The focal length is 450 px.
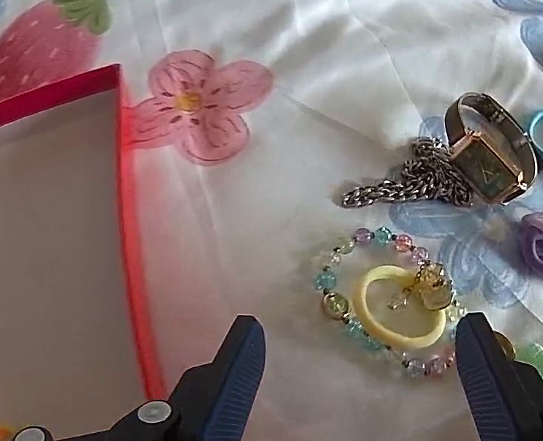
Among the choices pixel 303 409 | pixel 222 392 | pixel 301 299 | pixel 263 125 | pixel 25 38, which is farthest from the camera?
pixel 25 38

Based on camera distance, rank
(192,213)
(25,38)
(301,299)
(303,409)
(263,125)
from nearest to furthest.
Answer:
(303,409), (301,299), (192,213), (263,125), (25,38)

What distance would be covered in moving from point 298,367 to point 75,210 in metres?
0.12

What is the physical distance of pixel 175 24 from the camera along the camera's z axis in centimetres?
25.8

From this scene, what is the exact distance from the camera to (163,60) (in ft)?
0.81

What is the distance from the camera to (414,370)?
16.1 cm

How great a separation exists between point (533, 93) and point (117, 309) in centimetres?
25.6

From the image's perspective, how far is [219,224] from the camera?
199 mm

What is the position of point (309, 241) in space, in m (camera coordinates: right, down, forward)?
(0.016, 0.009, 0.194)

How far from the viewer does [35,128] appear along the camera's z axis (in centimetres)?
22.7

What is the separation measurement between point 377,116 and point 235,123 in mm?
74

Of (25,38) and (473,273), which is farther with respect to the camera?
(25,38)

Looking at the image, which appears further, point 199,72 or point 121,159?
point 199,72

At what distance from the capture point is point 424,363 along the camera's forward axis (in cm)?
16.3

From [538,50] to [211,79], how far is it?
21.8cm

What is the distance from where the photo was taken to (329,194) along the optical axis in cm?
20.6

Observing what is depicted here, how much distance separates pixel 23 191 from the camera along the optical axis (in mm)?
209

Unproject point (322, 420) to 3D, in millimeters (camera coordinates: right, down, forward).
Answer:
(16, 73, 153)

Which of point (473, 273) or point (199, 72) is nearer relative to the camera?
point (473, 273)

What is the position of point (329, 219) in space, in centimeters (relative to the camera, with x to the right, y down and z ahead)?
(2.6, -0.1, 19.9)

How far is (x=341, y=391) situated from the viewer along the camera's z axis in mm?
159

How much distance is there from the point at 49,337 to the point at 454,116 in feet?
0.70

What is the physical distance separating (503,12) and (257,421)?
31.8 cm
